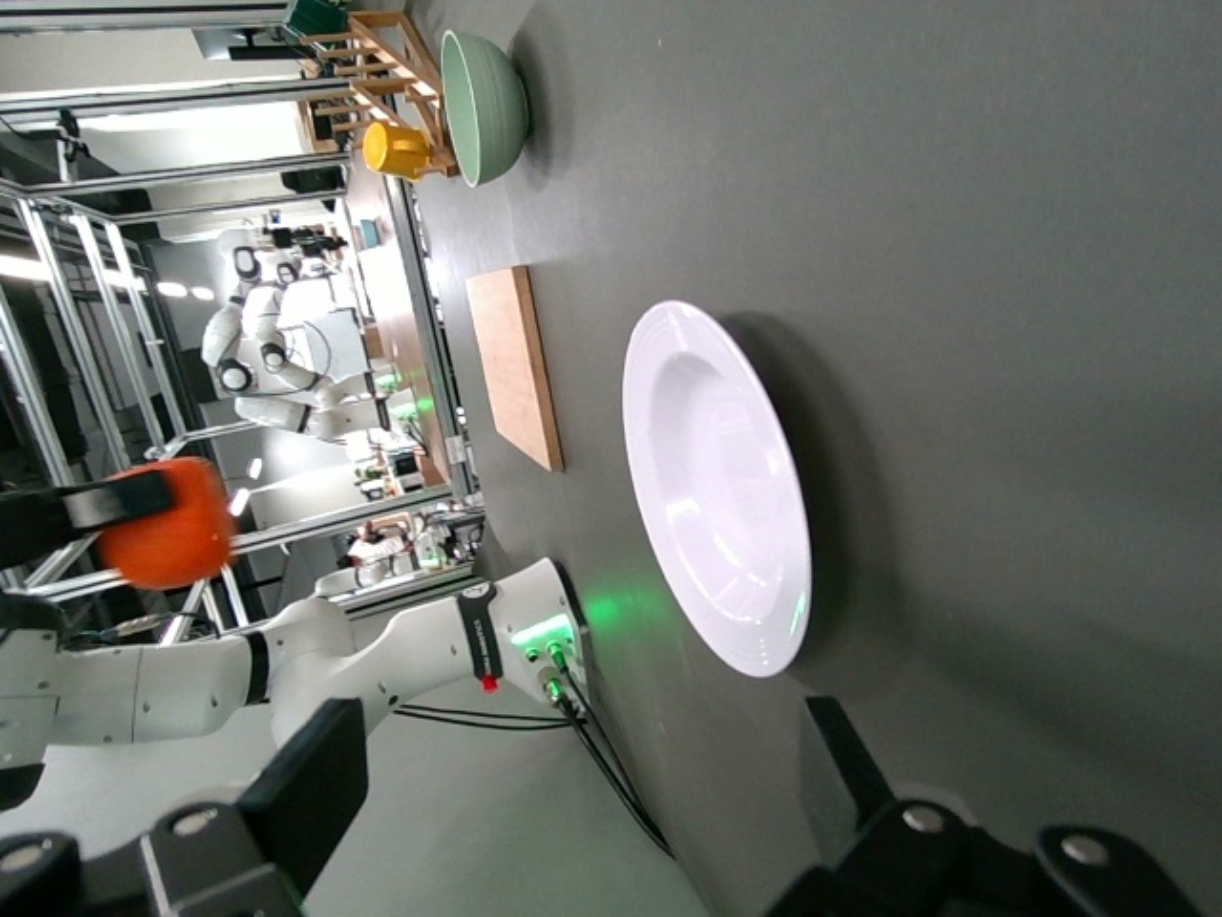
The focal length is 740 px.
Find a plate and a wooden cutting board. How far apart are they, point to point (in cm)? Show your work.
Plate: pixel (715, 476), depth ≈ 46.8 cm
Wooden cutting board: pixel (503, 304), depth ≈ 89.6 cm
Difference in the image plane ≈ 28.2 cm
Depth difference = 89.6 − 46.8 = 42.8 cm
Straight-line distance = √(difference in the image plane² + depth difference²) = √(28.2² + 42.8²) = 51.3 cm
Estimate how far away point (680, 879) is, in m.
0.812
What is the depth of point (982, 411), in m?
0.263
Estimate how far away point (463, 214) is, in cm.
107.5
